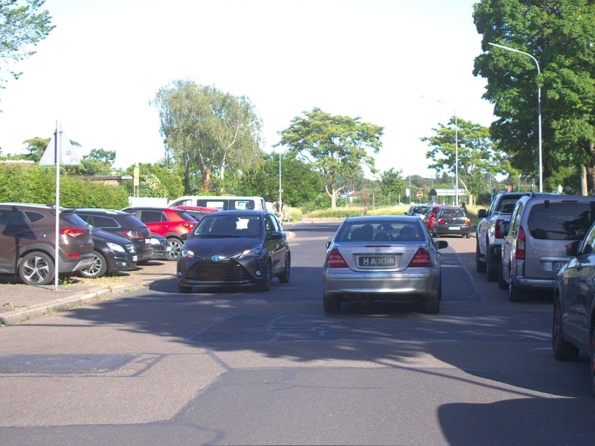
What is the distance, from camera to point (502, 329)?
1616cm

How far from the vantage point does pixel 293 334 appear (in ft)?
51.1

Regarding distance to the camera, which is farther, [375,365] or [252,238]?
[252,238]

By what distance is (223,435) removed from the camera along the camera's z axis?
8.42 meters

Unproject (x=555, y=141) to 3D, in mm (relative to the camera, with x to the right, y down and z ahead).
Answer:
(12768, -4019, 63184)

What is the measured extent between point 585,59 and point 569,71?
25.6 feet

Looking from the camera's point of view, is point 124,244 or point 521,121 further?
point 521,121

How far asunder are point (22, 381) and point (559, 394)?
4.67 metres

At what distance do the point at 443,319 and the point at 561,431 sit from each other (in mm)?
8923

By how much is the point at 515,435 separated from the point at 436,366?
353 cm

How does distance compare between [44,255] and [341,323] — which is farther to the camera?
[44,255]

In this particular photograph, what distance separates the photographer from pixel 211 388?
10.8 meters

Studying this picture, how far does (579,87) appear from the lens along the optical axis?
58516 mm

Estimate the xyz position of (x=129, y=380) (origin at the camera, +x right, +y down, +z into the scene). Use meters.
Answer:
(-1.49, 1.40, 11.35)

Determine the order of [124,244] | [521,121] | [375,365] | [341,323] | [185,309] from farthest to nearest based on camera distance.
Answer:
[521,121], [124,244], [185,309], [341,323], [375,365]

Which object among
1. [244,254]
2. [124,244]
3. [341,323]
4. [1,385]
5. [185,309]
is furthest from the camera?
[124,244]

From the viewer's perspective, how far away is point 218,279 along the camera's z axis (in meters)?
23.4

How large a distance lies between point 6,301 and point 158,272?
32.8 ft

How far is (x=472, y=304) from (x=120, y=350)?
318 inches

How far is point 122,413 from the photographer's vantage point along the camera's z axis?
30.8ft

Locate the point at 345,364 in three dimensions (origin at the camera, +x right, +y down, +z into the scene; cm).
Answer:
(46, 137, 1235)

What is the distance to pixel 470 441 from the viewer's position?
825 centimetres

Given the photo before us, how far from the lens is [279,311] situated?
19100 mm
